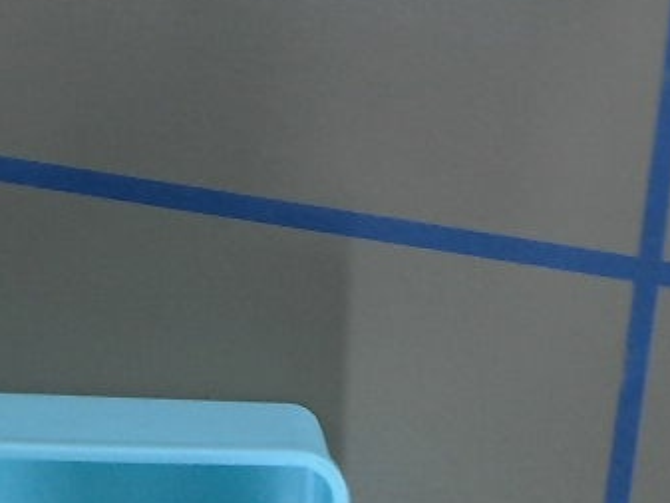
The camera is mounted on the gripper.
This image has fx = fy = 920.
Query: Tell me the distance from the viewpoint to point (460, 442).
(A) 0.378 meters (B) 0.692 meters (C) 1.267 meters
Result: A
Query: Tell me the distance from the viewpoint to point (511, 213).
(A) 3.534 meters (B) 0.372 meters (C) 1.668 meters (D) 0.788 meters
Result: B
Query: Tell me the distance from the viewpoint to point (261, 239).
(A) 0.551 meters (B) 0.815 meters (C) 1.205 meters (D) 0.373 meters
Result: D
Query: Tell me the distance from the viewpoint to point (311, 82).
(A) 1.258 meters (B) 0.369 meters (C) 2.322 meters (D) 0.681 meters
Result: B
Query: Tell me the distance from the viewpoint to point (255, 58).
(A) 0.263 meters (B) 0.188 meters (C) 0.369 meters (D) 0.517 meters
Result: C
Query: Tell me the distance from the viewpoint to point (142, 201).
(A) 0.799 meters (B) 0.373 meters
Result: B
